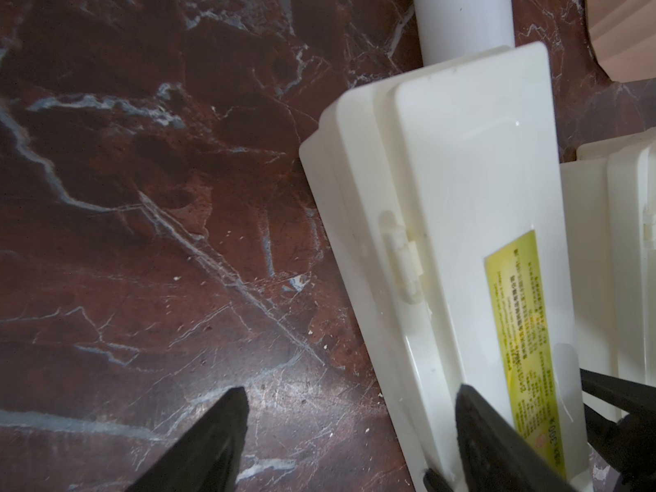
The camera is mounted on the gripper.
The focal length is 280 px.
Question: Distance, please: fingertips to the yellow-green label at pixel (513, 263). Reply in plain English.
Answer: Something like 0.09 metres.

